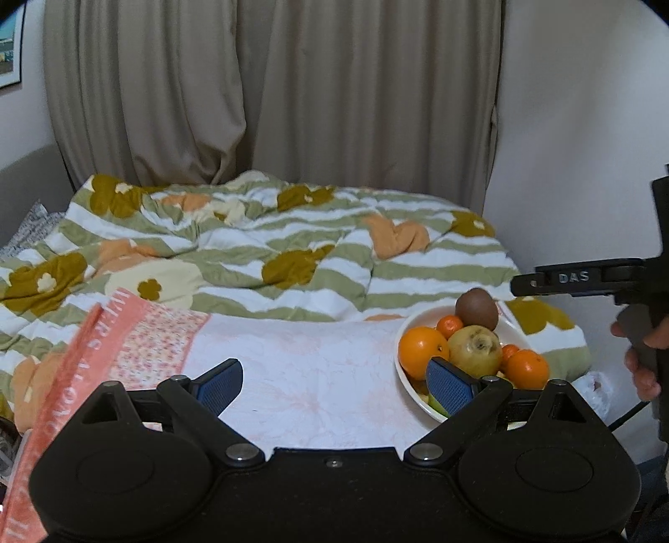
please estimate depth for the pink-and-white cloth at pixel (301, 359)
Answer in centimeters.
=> 37.0
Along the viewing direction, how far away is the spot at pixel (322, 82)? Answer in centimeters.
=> 110.1
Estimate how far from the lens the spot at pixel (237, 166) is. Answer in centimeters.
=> 128.9
